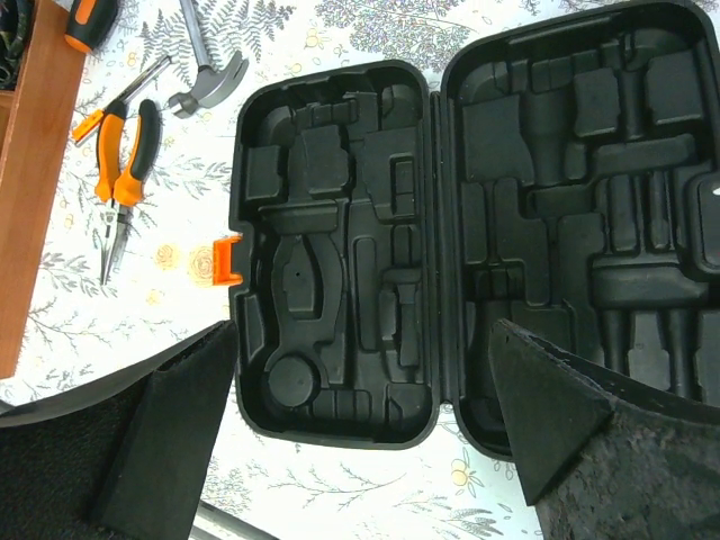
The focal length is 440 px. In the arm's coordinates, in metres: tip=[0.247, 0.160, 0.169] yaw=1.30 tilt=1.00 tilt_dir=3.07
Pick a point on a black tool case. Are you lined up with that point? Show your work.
Black tool case: at (538, 196)
Going straight down, the gripper lands at: (428, 324)
Offset right in the picture: about 0.067 m
Offset up in the picture: about 0.079 m
Picture right, in the arm's axes = (cos(yaw), sin(yaw)) = (cos(1.30), sin(1.30)) = (0.267, 0.964)
Picture up, in the arm's axes = (-sin(yaw), cos(yaw)) = (-0.964, 0.267)
Move = offset right * picture right + offset up * picture up = 0.067 * (0.267, 0.964) + 0.079 * (-0.964, 0.267) = (-0.058, 0.086) m
Goal = tip + move = (0.247, 0.160) + (-0.058, 0.086) = (0.189, 0.246) m
Distance to move = sqrt((-0.058)^2 + 0.086^2) = 0.104 m
Lined up (within 0.02 m)? 0.104 >= 0.02, so no
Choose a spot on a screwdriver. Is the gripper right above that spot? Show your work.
Screwdriver: at (91, 19)
Going straight down, the gripper lands at: (428, 324)
Offset right in the picture: about -0.296 m
Offset up in the picture: about 0.270 m
Picture right, in the arm's axes = (cos(yaw), sin(yaw)) = (cos(1.30), sin(1.30)) = (0.267, 0.964)
Picture up, in the arm's axes = (-sin(yaw), cos(yaw)) = (-0.964, 0.267)
Move = offset right * picture right + offset up * picture up = -0.296 * (0.267, 0.964) + 0.270 * (-0.964, 0.267) = (-0.339, -0.213) m
Goal = tip + move = (0.247, 0.160) + (-0.339, -0.213) = (-0.092, -0.053) m
Distance to move = sqrt((-0.339)^2 + (-0.213)^2) = 0.400 m
Lined up (within 0.02 m)? 0.400 >= 0.02, so no
